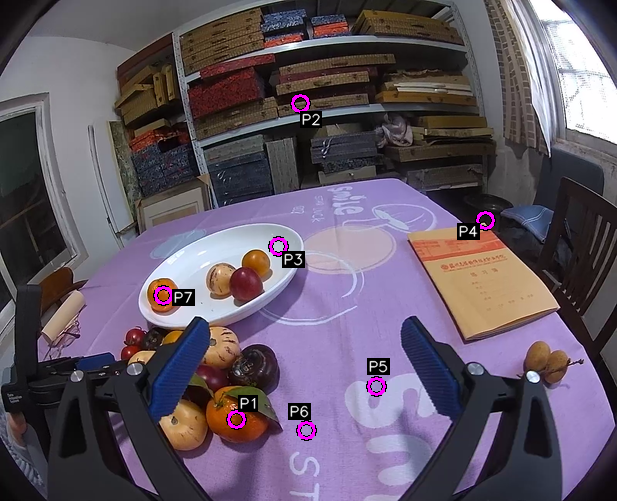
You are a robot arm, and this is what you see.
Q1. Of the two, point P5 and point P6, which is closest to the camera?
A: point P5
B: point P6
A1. B: point P6

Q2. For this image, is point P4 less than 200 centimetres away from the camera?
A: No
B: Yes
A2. B: Yes

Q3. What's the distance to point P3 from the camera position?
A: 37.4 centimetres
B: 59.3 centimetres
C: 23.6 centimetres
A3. A: 37.4 centimetres

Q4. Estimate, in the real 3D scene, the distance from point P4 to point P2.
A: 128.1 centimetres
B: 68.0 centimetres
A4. A: 128.1 centimetres

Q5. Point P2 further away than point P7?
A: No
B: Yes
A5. B: Yes

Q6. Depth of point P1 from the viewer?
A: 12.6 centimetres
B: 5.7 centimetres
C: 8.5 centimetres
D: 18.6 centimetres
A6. A: 12.6 centimetres

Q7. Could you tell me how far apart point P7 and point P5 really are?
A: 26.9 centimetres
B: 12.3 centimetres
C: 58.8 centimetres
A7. A: 26.9 centimetres

